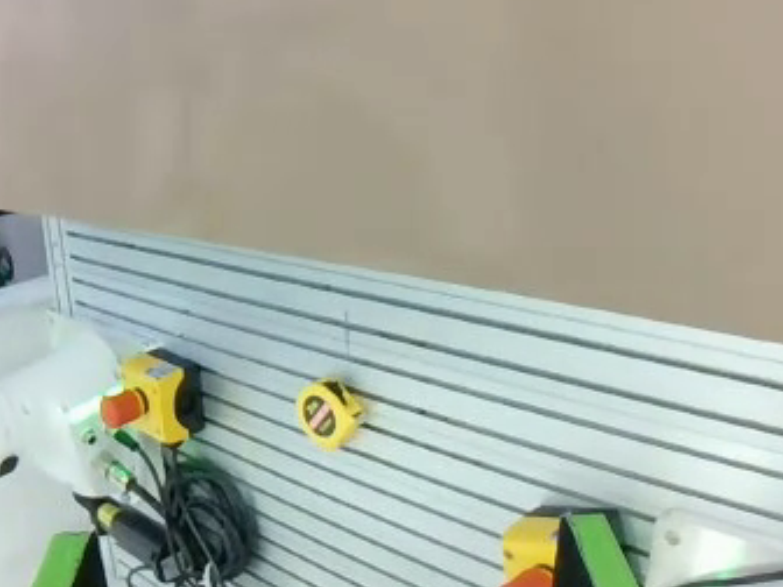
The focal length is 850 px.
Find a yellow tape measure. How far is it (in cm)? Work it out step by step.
Location: (329, 413)
Endpoints: (304, 389), (350, 435)
Apparent size = √((350 - 304)² + (435 - 389)²) = 65 px
True size ≈ 5.9 cm
Depth = focal length · true size / apparent size = 850 · 5.9 / 65 = 77.2 cm
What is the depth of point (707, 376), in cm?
50.4
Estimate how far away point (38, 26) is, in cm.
68.9
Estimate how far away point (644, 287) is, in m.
0.379
